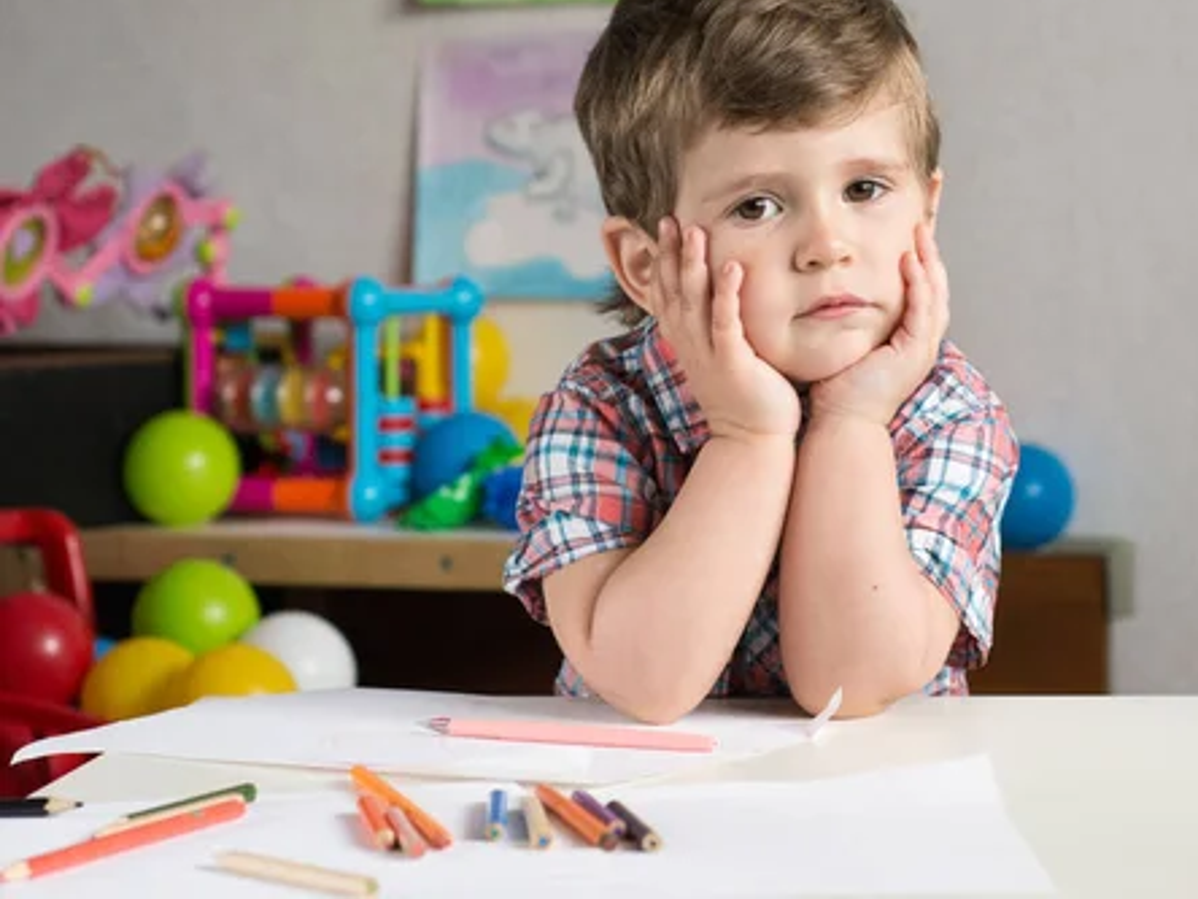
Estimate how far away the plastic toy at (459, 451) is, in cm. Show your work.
Endpoints: (408, 492), (513, 432)
Real size: about 13.7 cm
Size in pixels = sqrt((513 - 408)^2 + (492 - 432)^2) = 121 px
Focal length: about 1970 px
Depth = focal length * real size / size in pixels = 1970 * 13.7 / 121 = 223.0 cm
